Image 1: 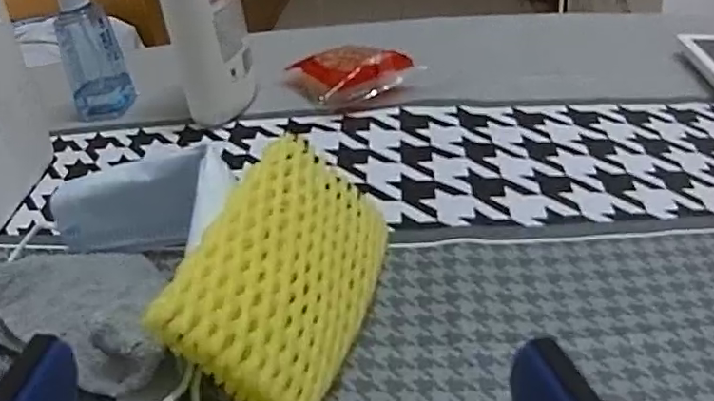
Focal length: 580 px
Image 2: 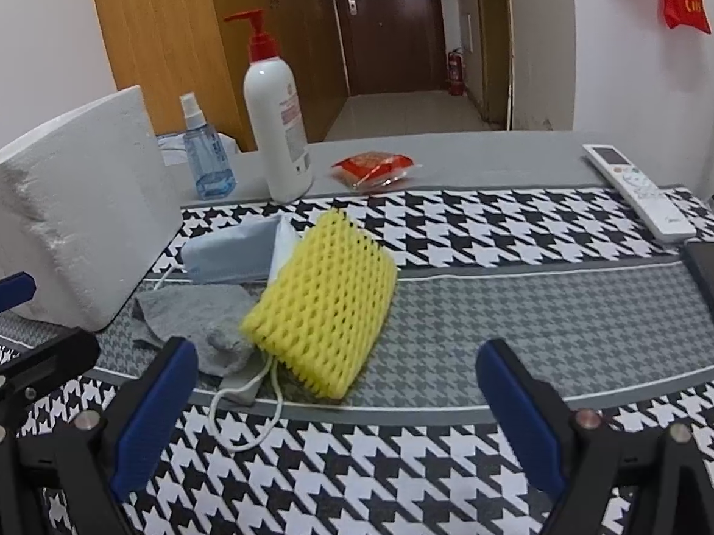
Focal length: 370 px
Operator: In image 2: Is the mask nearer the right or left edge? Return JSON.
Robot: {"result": "left"}
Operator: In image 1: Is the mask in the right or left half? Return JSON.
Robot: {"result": "left"}
